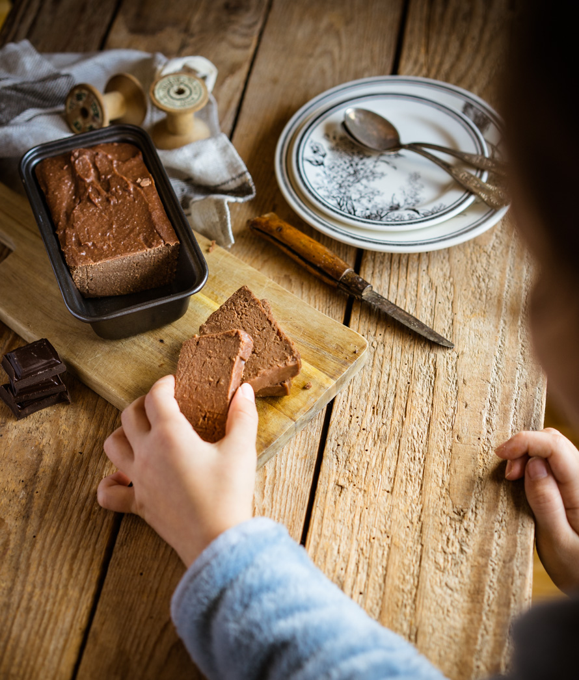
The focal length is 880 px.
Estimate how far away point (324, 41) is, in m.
0.949
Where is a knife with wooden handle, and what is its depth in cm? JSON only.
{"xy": [332, 270], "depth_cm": 76.1}
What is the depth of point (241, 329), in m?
0.690
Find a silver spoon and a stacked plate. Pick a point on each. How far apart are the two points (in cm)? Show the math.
Silver spoon: pixel (391, 142), depth ~ 83.8 cm
Stacked plate: pixel (389, 177), depth ~ 82.4 cm
Gap in the image plane ~ 3.7 cm
Depth gap = 83.8 - 82.4 = 1.4 cm
Total distance = sqrt(gap in the image plane**2 + depth gap**2) = sqrt(3.7**2 + 1.4**2) = 4.0 cm
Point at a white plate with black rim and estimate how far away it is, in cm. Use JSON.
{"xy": [393, 236], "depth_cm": 78.2}
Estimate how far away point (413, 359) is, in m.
0.735
